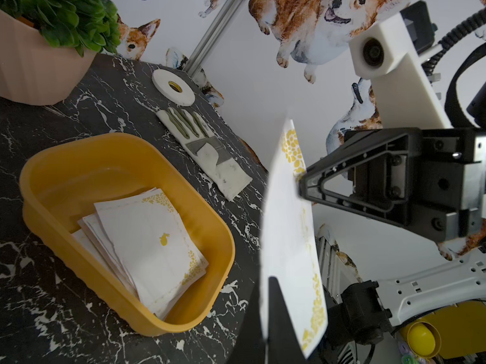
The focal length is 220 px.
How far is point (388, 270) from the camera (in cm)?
68.6
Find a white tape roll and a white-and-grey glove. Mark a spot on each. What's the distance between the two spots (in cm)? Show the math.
White tape roll: at (170, 83), depth ≈ 59.8 cm
White-and-grey glove: at (187, 126), depth ≈ 52.8 cm
Offset in the image plane ≈ 14.4 cm
Depth offset = 59.8 - 52.8 = 7.0 cm
Total distance = sqrt(offset in the image plane^2 + depth offset^2) = sqrt(14.4^2 + 7.0^2) = 16.0 cm
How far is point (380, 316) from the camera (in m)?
0.371
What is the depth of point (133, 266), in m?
0.252
